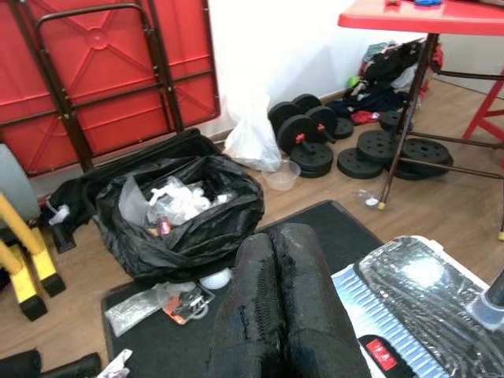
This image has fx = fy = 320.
Tell me the width of the black rubbish bag at (x=201, y=246) in the real world. In cm, please. Roughly is fine. Answer in a sentence.
Answer: The real width of the black rubbish bag at (x=201, y=246) is roughly 48 cm.
How far is the white plastic bag at (x=250, y=143) to the black rubbish bag at (x=201, y=246), in cm? Roughly is fine. Answer in a sentence.
Answer: The white plastic bag at (x=250, y=143) and the black rubbish bag at (x=201, y=246) are 64 cm apart.
